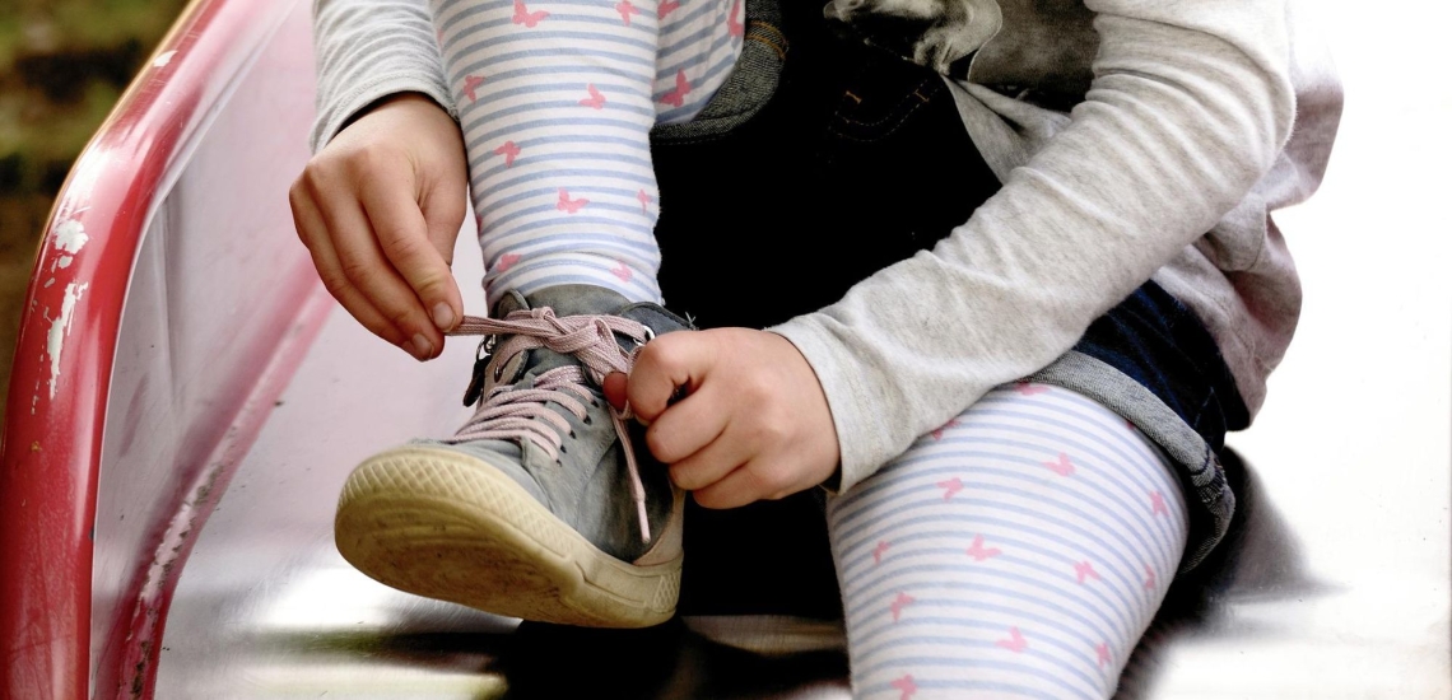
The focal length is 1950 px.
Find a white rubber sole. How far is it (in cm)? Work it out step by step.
Pixel: (488, 545)
Edge pixels: (343, 493), (674, 611)
Apparent size = √((674 - 343)² + (611 - 493)²) = 351 px
Actual size ≈ 14.9 cm
Depth = focal length × actual size / apparent size = 1950 × 14.9 / 351 = 82.8 cm
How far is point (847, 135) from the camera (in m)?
1.016
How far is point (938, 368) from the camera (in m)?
0.882
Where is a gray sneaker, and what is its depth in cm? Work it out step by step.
Pixel: (531, 480)
Edge pixels: (454, 601), (642, 306)
Apparent size = √((642 - 454)² + (601 - 306)²) = 350 px
Actual size ≈ 15.6 cm
Depth = focal length × actual size / apparent size = 1950 × 15.6 / 350 = 86.9 cm
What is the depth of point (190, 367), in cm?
123.1
